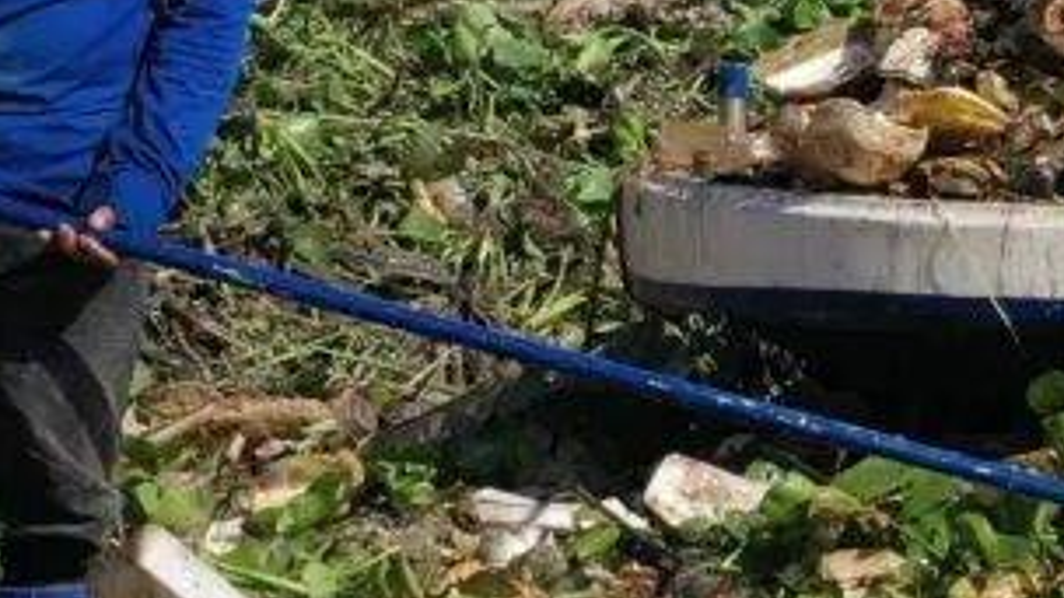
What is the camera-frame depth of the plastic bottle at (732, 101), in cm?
728.7
